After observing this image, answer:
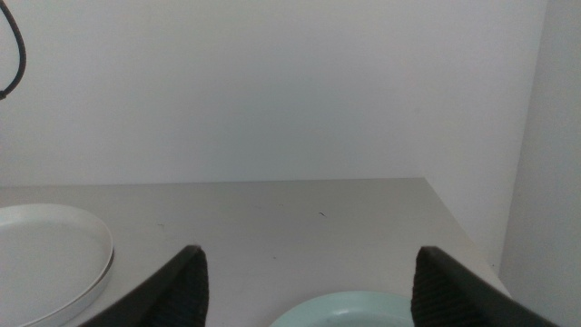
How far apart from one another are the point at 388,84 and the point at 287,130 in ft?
0.553

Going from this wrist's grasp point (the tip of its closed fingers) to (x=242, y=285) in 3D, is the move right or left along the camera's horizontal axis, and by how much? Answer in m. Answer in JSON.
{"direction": "left", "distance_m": 0.056}

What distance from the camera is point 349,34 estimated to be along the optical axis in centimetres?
58.9

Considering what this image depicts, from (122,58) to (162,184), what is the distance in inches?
7.87

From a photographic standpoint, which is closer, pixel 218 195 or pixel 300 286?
pixel 300 286

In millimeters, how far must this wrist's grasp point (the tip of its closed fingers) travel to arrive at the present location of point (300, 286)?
316

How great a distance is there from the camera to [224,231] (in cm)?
52.2

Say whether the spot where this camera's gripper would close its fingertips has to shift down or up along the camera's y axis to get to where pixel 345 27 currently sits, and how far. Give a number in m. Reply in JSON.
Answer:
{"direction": "up", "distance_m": 0.224}

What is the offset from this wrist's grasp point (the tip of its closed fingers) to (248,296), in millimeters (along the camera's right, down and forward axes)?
(-49, 101, 289)

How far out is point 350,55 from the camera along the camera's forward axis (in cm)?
60.0

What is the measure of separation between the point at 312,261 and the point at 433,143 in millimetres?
307

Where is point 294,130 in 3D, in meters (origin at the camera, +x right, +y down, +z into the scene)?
(0.006, -0.051, 0.643)

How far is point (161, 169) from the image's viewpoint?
2.205 ft

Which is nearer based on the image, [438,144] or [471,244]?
[471,244]

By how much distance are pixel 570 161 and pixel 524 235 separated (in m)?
0.155

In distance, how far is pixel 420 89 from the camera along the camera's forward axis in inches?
24.34

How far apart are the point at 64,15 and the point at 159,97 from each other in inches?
6.61

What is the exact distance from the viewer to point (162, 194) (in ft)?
2.048

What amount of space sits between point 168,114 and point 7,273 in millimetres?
300

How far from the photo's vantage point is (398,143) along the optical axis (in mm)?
649

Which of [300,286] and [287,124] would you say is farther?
[287,124]

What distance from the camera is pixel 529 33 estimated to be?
590 millimetres

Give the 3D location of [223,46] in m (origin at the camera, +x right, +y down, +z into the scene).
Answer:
(-0.097, -0.168, 0.597)

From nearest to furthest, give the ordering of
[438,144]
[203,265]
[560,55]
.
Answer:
[203,265]
[560,55]
[438,144]

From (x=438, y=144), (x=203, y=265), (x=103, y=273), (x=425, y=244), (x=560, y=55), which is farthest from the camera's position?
(x=438, y=144)

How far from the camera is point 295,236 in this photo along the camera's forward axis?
1.671 feet

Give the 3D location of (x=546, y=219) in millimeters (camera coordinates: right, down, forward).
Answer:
(364, 80, 586)
